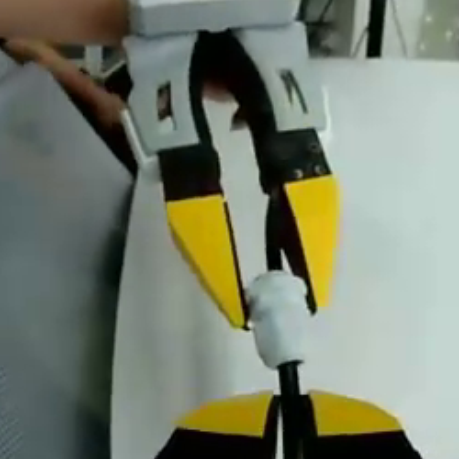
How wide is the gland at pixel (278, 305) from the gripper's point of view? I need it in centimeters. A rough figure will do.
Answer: 2
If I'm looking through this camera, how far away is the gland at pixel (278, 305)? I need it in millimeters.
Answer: 123
